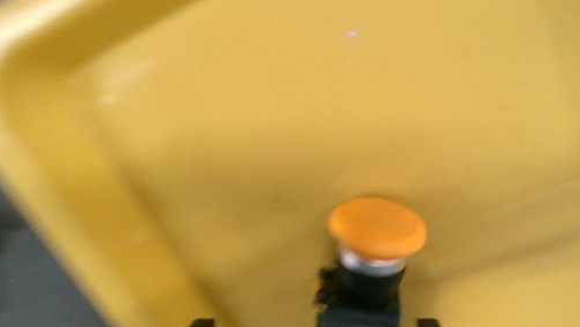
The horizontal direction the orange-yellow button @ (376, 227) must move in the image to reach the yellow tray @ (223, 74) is left.
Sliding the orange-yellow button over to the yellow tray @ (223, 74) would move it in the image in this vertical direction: up.
